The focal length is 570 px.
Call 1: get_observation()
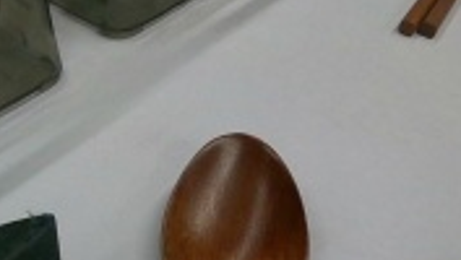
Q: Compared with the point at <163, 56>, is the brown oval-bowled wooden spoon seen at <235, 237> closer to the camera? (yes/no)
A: Yes
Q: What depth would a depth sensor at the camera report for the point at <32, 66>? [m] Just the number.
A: 0.217
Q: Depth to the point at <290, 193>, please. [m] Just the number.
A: 0.171
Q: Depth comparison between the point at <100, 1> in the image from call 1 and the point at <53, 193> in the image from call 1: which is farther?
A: point at <100, 1> in the image from call 1
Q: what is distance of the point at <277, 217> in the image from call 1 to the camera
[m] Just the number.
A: 0.166
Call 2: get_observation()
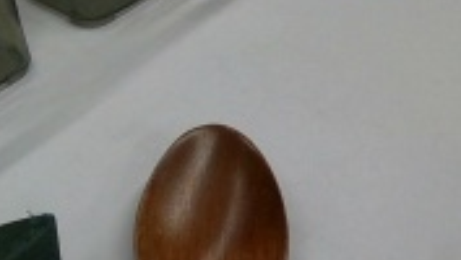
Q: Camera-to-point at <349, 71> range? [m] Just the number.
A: 0.232
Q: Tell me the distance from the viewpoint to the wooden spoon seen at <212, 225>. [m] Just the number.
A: 0.158
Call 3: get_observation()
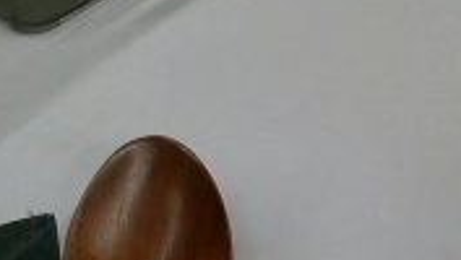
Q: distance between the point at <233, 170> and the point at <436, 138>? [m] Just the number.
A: 0.076
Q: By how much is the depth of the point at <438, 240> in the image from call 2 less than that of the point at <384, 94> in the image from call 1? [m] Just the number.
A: 0.062
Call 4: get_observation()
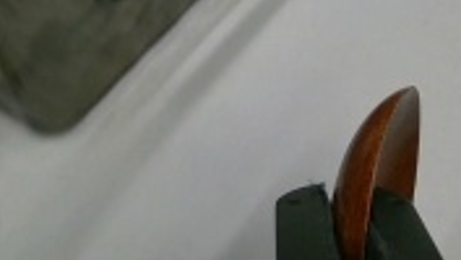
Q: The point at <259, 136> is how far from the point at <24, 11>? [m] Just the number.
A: 0.079
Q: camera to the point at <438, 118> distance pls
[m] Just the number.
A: 0.195
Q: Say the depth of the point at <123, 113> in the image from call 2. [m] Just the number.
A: 0.208
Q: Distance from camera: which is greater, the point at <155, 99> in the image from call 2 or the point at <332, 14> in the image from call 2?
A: point at <332, 14> in the image from call 2
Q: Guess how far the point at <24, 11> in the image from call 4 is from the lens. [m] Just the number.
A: 0.162
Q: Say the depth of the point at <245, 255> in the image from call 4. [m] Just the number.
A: 0.167
